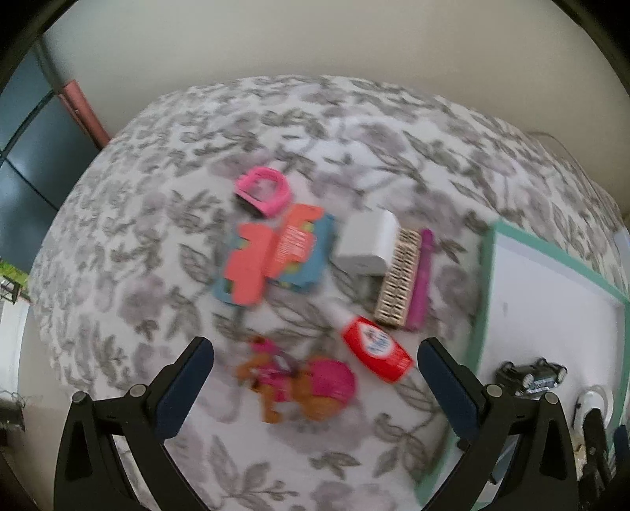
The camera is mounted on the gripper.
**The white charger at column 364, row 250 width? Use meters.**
Probably around 0.042 m.

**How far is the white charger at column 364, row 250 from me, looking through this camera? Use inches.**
That's 6.4 in.

